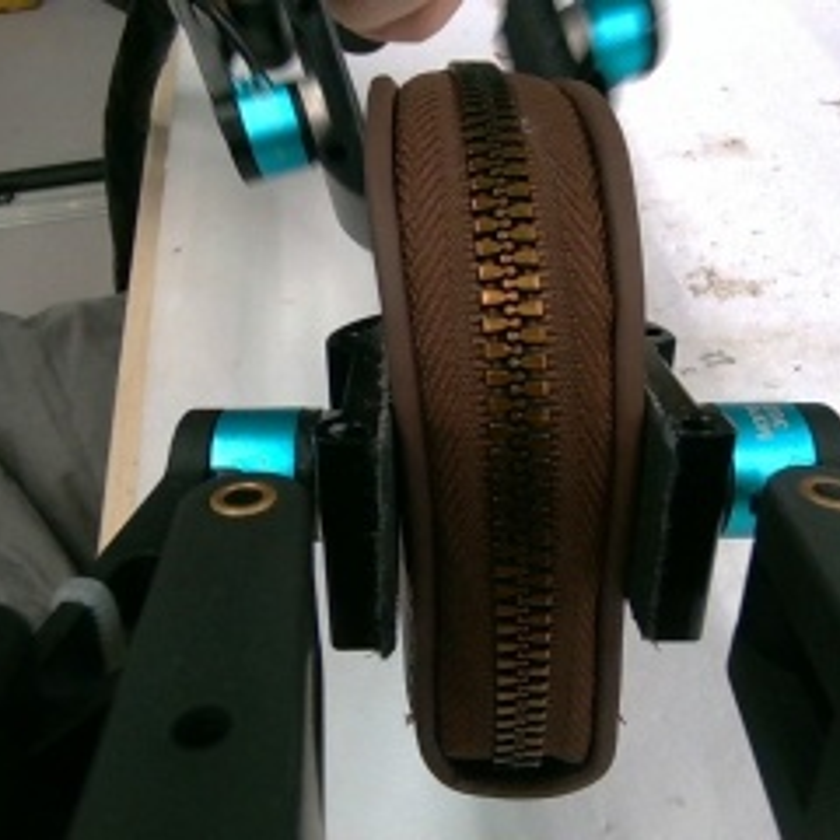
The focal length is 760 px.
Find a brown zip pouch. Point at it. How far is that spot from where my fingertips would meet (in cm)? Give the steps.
Where the fingertips would meet: at (492, 477), depth: about 11.2 cm
Brown zip pouch: at (498, 159), depth: about 8.8 cm
Forward = object depth - fingertip depth = 8.8 - 11.2 = -2.4 cm
Right of the fingertips: about -0.1 cm
Down from the fingertips: about -3.9 cm
Distance = sqrt(forward^2 + right^2 + down^2) = sqrt((-2.4)^2 + (-0.1)^2 + (-3.9)^2) = 4.6 cm
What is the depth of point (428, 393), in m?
0.089
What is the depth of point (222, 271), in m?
0.256
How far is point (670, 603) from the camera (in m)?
0.092
